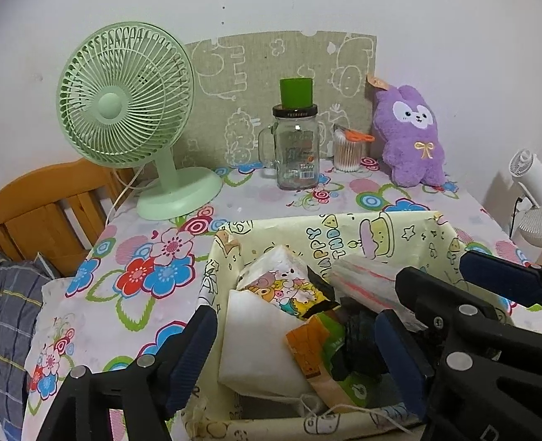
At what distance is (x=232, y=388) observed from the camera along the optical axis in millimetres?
124

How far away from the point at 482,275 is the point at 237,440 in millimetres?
148

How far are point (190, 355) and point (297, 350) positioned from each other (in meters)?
0.088

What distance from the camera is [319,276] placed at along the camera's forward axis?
20.0 cm

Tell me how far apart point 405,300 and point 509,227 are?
72.7cm

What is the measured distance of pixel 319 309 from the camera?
0.193m

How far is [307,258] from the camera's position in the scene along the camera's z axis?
8.30 inches

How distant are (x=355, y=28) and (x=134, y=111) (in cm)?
43.2

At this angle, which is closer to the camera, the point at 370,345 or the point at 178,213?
the point at 370,345

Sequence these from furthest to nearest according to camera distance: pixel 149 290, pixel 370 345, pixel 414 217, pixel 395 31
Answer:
pixel 395 31
pixel 149 290
pixel 414 217
pixel 370 345

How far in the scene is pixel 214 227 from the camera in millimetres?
377

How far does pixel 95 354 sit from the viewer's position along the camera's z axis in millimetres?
210

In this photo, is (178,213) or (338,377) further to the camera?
(178,213)

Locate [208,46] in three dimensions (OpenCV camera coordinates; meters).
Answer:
(-0.130, -0.345, 0.413)

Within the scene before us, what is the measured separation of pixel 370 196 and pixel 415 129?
163 millimetres

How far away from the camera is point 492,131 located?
0.486 meters

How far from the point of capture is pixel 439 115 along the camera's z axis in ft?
1.589

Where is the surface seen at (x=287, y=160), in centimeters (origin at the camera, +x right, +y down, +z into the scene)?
(2.6, -9.8, 40.9)

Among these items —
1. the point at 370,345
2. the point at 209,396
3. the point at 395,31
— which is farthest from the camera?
the point at 395,31

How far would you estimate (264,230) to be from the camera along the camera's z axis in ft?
0.656

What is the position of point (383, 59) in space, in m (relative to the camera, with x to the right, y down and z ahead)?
(0.225, -0.345, 0.425)

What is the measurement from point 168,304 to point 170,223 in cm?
16.8

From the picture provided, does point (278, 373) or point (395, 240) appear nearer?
point (278, 373)
